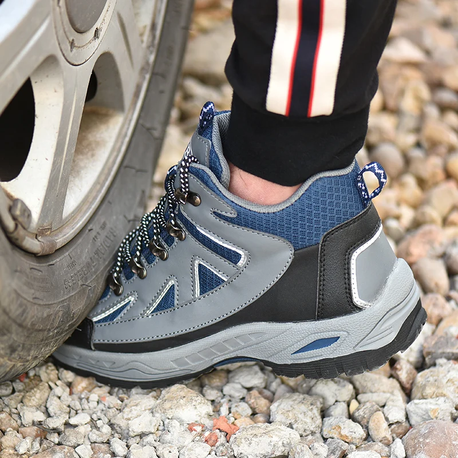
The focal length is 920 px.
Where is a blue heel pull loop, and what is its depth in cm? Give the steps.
Location: (362, 183)
Endpoints: (364, 203), (377, 162)
Size in pixels = sqrt((377 - 364)^2 + (203 - 162)^2) = 43 px
True size: about 3.2 cm
Depth = focal length * true size / size in pixels = 920 * 3.2 / 43 = 68.5 cm
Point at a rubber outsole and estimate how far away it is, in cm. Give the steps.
Location: (306, 368)
Endpoints: (57, 363), (418, 334)
Size in pixels = sqrt((418 - 57)^2 + (363 - 334)^2) = 362 px
True size: about 27.3 cm
Depth = focal length * true size / size in pixels = 920 * 27.3 / 362 = 69.4 cm
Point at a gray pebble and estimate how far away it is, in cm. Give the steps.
Location: (298, 413)
Endpoints: (270, 407), (320, 417)
Size in pixels = sqrt((320 - 270)^2 + (417 - 407)^2) = 51 px
True size: about 3.9 cm
Depth = focal length * true size / size in pixels = 920 * 3.9 / 51 = 70.4 cm
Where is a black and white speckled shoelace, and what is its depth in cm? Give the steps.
Location: (156, 225)
Endpoints: (114, 292), (197, 160)
Size in pixels = sqrt((197 - 114)^2 + (292 - 160)^2) = 156 px
True size: about 12.2 cm
Depth = focal length * true size / size in pixels = 920 * 12.2 / 156 = 71.9 cm
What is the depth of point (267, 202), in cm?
68.2
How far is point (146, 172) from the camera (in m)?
0.881
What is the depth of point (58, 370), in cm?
73.7
